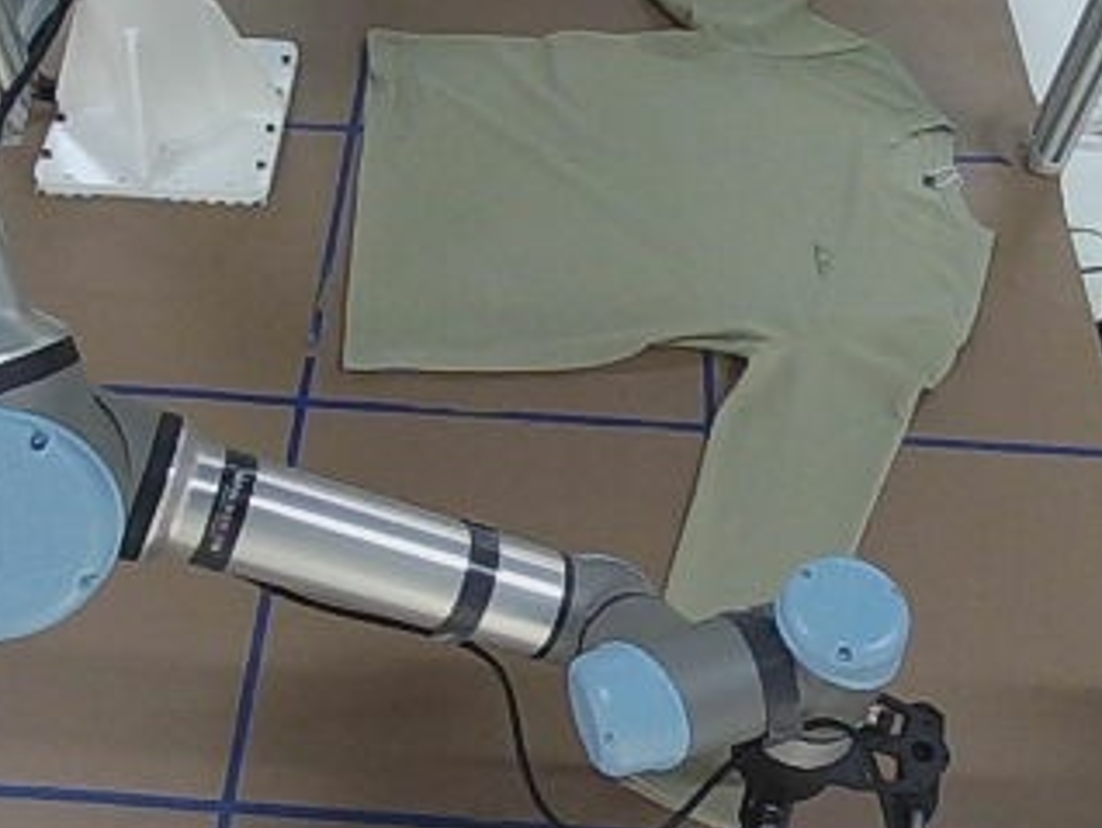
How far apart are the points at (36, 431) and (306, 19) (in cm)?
114.4
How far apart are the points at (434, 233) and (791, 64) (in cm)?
51.3
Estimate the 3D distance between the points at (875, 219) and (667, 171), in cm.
23.3
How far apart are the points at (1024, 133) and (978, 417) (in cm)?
39.4
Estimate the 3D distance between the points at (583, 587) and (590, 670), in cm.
11.3
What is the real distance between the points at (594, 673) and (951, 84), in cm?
109.7
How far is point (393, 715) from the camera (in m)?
1.067
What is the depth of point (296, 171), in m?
1.451
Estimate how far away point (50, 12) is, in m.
1.363
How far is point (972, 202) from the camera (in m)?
1.417
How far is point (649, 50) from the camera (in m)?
1.558
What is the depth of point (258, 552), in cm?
78.4
